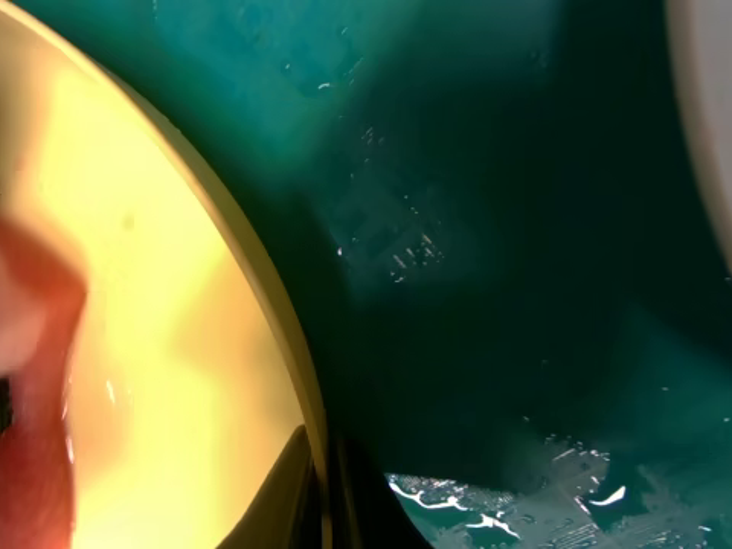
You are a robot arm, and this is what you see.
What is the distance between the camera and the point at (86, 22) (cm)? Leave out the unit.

9.1

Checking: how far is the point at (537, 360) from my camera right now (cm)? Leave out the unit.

8.5

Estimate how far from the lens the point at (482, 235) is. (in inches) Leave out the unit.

3.3

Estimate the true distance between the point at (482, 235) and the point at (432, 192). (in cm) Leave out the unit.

1.1

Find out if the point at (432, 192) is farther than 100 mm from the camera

no

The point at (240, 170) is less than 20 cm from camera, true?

yes

